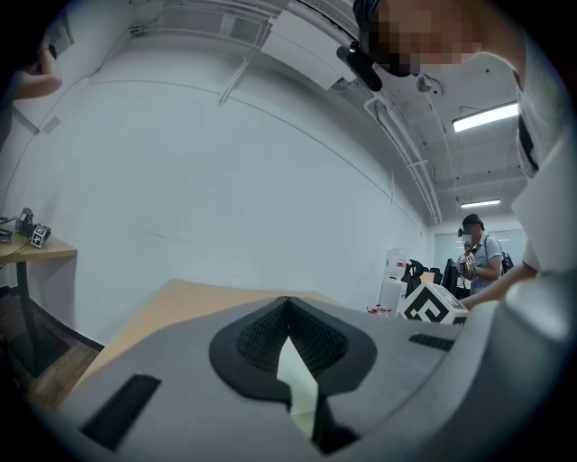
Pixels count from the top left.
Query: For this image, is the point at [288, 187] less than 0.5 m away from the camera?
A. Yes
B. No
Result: B
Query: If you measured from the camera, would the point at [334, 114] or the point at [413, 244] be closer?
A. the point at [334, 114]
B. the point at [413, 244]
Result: A
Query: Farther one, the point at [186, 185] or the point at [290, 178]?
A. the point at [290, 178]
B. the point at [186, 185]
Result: A
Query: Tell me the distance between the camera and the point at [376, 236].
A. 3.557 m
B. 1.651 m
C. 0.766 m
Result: B
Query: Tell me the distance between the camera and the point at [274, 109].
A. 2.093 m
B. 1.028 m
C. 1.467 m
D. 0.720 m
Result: B
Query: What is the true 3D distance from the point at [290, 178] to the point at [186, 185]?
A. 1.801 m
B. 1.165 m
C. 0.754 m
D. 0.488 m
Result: C
